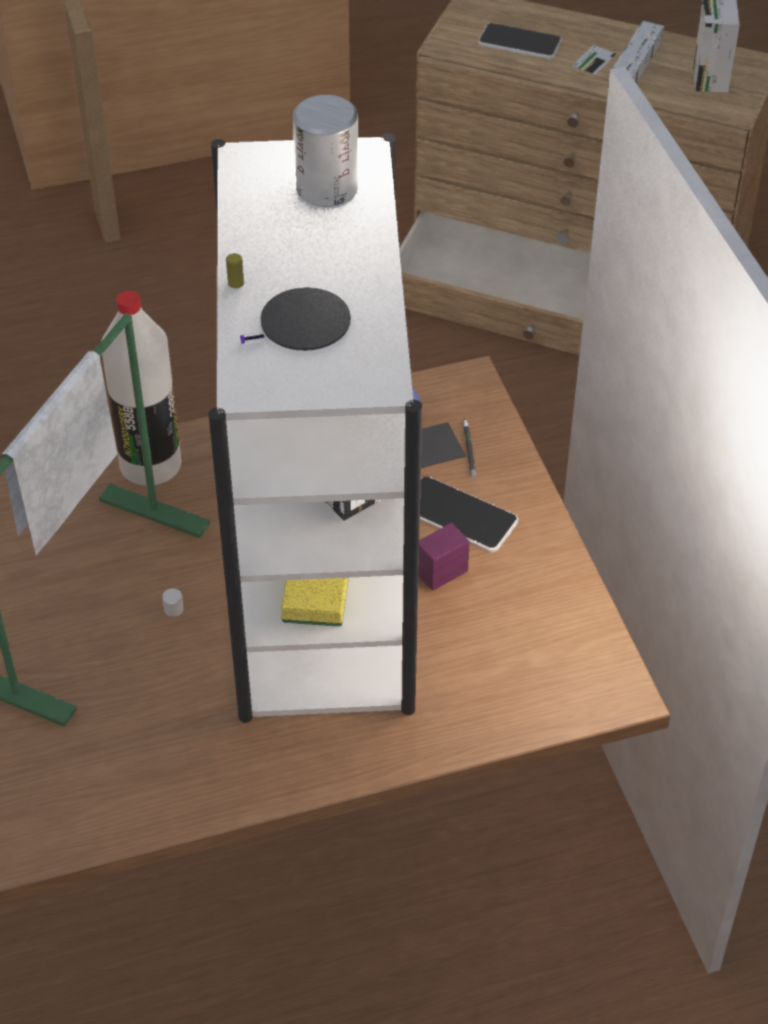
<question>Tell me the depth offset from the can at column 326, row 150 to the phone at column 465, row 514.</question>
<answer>The phone at column 465, row 514 is farther by 0.46 m.</answer>
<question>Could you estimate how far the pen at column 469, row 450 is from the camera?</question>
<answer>2.64 m from the camera.</answer>
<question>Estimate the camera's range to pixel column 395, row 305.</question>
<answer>Approximately 2.05 m.</answer>
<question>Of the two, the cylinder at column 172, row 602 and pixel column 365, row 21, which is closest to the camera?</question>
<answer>Pretty sure it's the cylinder at column 172, row 602.</answer>
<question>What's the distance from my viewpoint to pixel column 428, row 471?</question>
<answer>It's about 2.63 m away.</answer>
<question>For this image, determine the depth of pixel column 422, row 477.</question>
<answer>Roughly 2.61 m from the viewpoint.</answer>
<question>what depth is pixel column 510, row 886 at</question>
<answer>Approximately 3.03 m.</answer>
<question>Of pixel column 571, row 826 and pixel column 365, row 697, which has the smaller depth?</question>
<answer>Closer: pixel column 365, row 697</answer>
